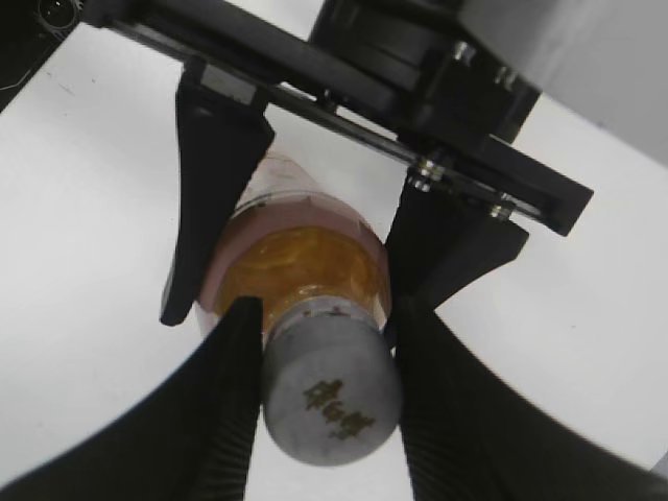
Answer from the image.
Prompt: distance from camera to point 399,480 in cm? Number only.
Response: 39

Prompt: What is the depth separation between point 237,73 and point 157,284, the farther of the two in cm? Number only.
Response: 18

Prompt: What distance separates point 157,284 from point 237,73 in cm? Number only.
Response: 22

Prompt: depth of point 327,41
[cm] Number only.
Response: 12

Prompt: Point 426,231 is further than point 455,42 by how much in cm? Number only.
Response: 6

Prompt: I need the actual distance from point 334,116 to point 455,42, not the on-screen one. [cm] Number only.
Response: 5

